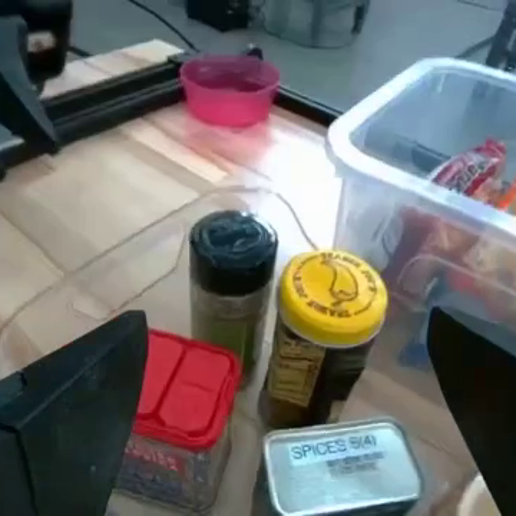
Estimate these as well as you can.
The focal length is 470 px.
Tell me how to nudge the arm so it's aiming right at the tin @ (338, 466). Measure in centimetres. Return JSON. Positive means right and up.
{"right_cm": 2.3, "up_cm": -8.6}
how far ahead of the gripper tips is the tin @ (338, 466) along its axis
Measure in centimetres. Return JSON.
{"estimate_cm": 4.8}
